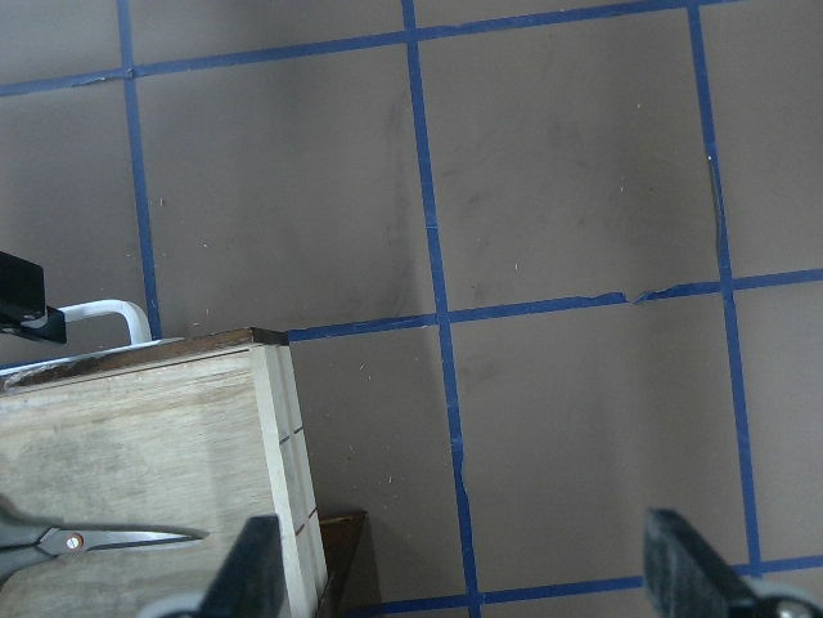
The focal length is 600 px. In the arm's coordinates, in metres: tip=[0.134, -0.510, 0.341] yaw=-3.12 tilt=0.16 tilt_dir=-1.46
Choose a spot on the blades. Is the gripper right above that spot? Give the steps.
Blades: pixel (77, 537)
Going straight down, the gripper lands at: (439, 404)
Error right in the image ~ -0.228 m
Error up in the image ~ -0.064 m
Image right, in the arm's axes = (cos(yaw), sin(yaw)) = (cos(-3.12), sin(-3.12)) = (-1.000, -0.022)
Image up, in the arm's axes = (-sin(yaw), cos(yaw)) = (0.022, -1.000)
Move = error right * image right + error up * image up = -0.228 * (-1.000, -0.022) + (-0.064) * (0.022, -1.000) = (0.227, 0.069) m
Goal = tip + move = (0.134, -0.510) + (0.227, 0.069) = (0.361, -0.441) m
Distance to move = sqrt(0.227**2 + 0.069**2) = 0.237 m
Lined up (within 0.02 m)? 0.237 >= 0.02, so no
